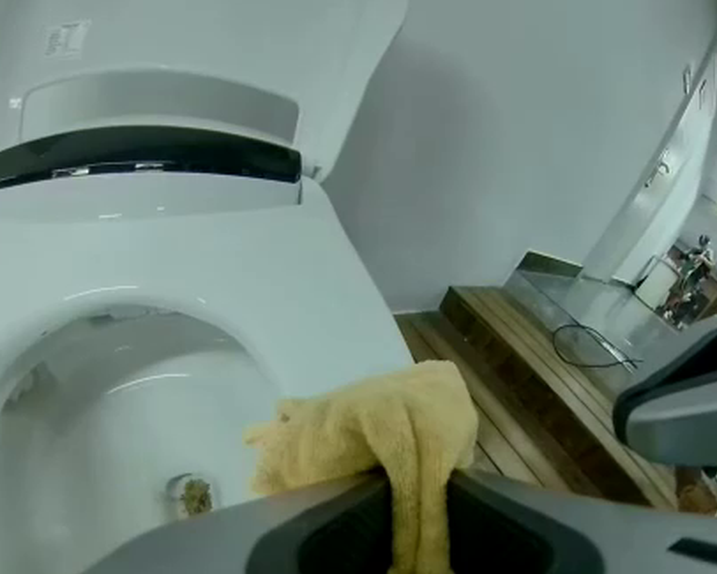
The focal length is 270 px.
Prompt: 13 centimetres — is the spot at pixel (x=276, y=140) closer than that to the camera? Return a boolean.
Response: False

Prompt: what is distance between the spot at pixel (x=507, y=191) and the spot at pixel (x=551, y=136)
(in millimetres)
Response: Roughly 227 millimetres

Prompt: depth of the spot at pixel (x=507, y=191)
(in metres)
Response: Roughly 0.716 metres

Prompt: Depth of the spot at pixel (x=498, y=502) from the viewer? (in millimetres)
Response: Roughly 52 millimetres

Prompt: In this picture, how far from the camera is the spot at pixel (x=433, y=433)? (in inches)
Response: Roughly 3.3 inches

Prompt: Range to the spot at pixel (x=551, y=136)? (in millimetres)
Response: Roughly 641 millimetres

